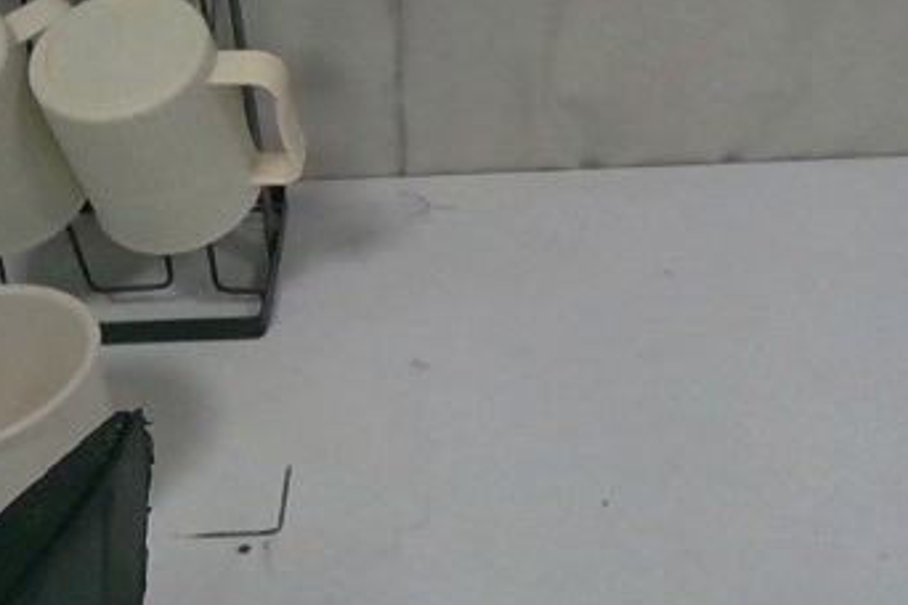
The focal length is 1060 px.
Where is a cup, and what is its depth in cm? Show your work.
Position in the image: (136, 86)
Edges: (71, 161), (274, 56)
Apparent size = sqrt((274 - 71)**2 + (161 - 56)**2) = 229 px
Real size ~ 9.6 cm
Depth = focal length * real size / apparent size = 1060 * 9.6 / 229 = 44.4 cm
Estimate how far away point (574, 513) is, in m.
0.423
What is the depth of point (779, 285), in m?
0.553
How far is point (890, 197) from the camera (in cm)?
62.7
